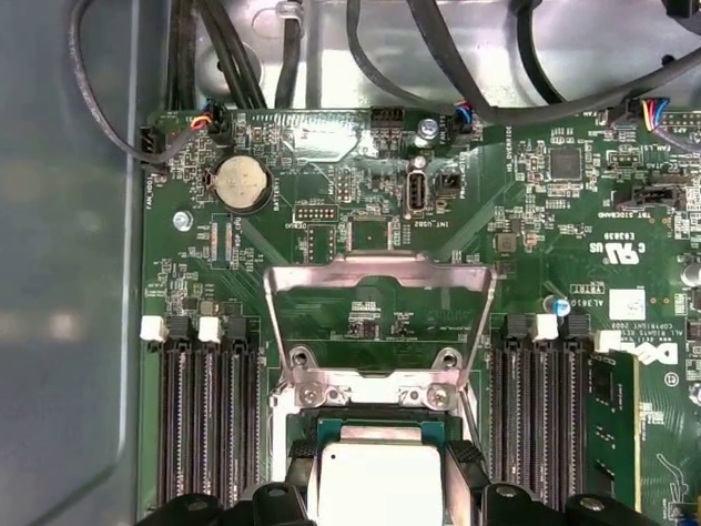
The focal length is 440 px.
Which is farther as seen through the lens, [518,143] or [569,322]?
[518,143]

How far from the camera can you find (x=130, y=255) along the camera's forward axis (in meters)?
0.165

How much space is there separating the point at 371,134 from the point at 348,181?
0.79 inches

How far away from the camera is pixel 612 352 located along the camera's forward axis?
142mm

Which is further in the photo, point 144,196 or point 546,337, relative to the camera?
point 144,196

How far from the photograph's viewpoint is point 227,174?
165mm

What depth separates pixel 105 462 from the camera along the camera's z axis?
15.0 centimetres

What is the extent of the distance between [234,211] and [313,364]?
0.065 m

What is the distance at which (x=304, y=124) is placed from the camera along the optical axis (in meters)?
0.171

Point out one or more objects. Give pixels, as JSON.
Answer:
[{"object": "cpu cover", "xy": [376, 274]}]

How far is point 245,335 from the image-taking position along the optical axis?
0.489ft

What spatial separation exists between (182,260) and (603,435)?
0.162 meters

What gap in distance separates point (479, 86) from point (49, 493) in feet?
0.679

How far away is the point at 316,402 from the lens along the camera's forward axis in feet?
0.520

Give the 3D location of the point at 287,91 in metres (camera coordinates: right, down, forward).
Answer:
(-0.026, -0.072, 0.186)

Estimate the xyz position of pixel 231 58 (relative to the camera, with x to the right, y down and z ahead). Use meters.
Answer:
(-0.050, -0.085, 0.182)

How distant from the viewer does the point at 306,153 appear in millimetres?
170

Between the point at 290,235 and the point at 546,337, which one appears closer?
the point at 546,337
